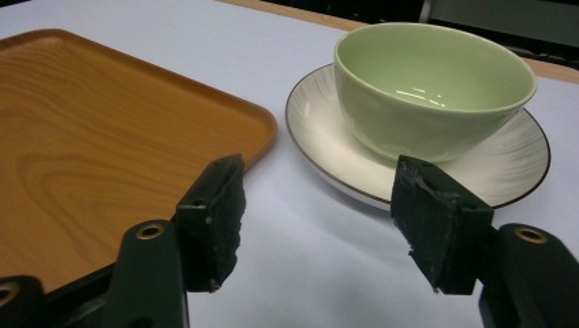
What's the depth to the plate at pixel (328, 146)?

Close to 22.9 cm.

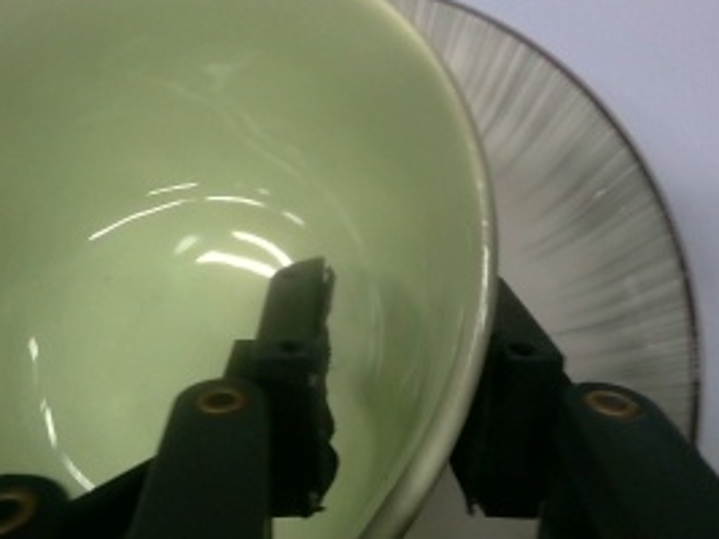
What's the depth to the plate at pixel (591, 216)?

Close to 12.3 cm.

